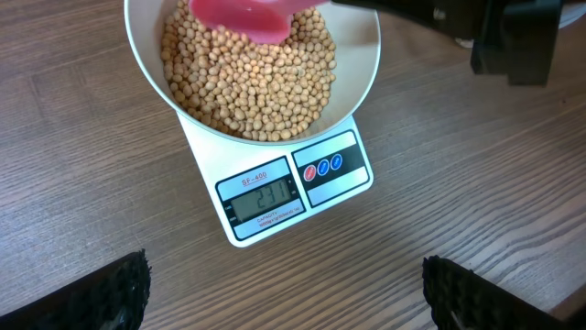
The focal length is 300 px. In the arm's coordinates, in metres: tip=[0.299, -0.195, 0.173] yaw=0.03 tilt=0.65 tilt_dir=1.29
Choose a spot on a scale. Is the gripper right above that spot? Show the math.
Scale: at (276, 196)
Spot straight below the gripper: (248, 233)
Gap right in the image ≈ 0.024 m
Gap up in the image ≈ 0.032 m
Image right, in the arm's axes = (cos(yaw), sin(yaw)) = (cos(0.03), sin(0.03)) = (1.000, 0.030)
Image up, in the arm's axes = (-sin(yaw), cos(yaw)) = (-0.030, 1.000)
Move = gap right × image right + gap up × image up = 0.024 × (1.000, 0.030) + 0.032 × (-0.030, 1.000) = (0.023, 0.033) m
Target = tip + move = (0.299, -0.195) + (0.023, 0.033) = (0.322, -0.162) m
Distance to move = √(0.023² + 0.033²) = 0.040 m
Lined up (within 0.02 m)? 0.040 ≥ 0.02, so no
